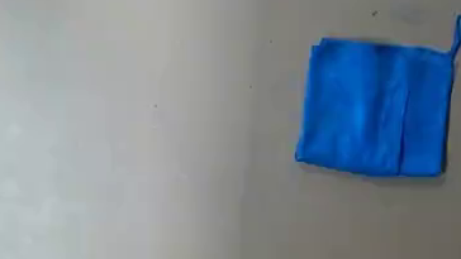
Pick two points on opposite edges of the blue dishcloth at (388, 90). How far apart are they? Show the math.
Real size ≈ 16.5 cm
Edge pixels: (308, 78), (448, 100)
Size in the image = sqrt((448 - 308)^2 + (100 - 78)^2) = 142 px
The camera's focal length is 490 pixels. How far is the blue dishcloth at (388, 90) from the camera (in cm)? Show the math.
Depth = focal length * real size / size in the image = 490 * 16.5 / 142 = 56.9 cm
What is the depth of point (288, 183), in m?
0.59
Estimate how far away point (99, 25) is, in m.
0.57
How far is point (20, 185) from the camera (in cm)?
60.3
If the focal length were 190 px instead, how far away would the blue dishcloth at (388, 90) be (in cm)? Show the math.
Depth = focal length * real size / size in the image = 190 * 16.5 / 142 = 22.1 cm
